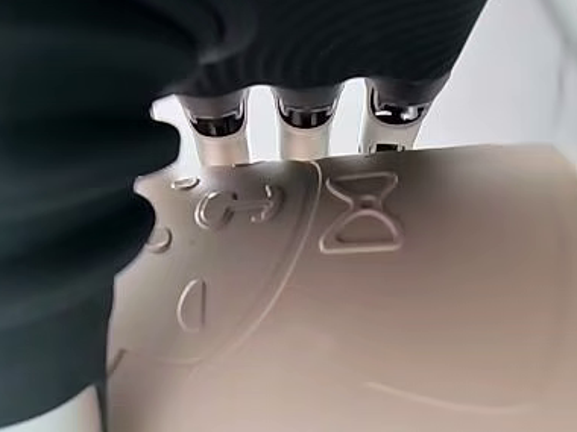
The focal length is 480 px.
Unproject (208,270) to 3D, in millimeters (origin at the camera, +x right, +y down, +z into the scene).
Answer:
(-16, 11, 93)

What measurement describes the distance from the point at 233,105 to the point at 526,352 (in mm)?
113

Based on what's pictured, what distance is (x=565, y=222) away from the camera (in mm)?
91

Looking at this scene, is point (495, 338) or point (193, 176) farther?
point (193, 176)

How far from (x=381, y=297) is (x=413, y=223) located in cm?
1.8

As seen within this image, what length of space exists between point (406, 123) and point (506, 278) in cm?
8.4

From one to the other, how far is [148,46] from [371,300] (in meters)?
0.054

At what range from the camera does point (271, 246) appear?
0.094 m

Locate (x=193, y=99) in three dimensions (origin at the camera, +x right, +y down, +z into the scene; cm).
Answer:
(-2.8, -3.4, 14.9)

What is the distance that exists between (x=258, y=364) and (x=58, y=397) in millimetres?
32

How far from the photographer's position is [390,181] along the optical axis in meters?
0.103

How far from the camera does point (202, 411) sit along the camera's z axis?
0.079 metres

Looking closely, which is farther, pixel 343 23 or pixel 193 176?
pixel 193 176

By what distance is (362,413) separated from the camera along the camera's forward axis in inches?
3.03

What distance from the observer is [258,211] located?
10.1 cm

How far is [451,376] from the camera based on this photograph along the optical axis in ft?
0.254

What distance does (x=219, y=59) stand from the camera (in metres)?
0.090

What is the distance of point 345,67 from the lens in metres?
0.098

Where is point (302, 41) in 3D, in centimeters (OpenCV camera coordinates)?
(0.2, -2.9, 8.6)
